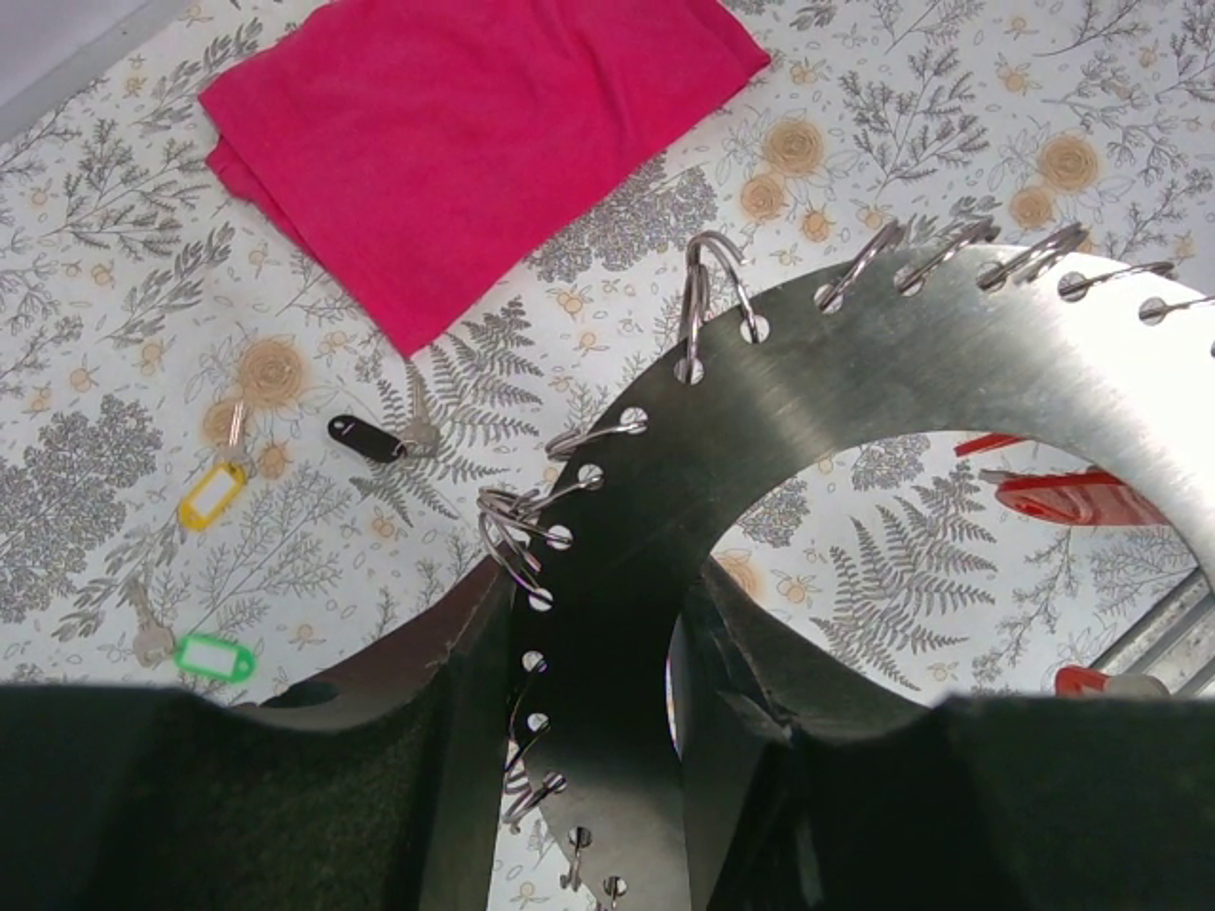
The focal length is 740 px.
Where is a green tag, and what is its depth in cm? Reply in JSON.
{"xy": [204, 655], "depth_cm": 44.2}
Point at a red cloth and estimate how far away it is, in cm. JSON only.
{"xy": [420, 141], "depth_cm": 45.9}
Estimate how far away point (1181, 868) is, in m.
0.029
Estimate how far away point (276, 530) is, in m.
0.452
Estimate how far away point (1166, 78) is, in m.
0.490
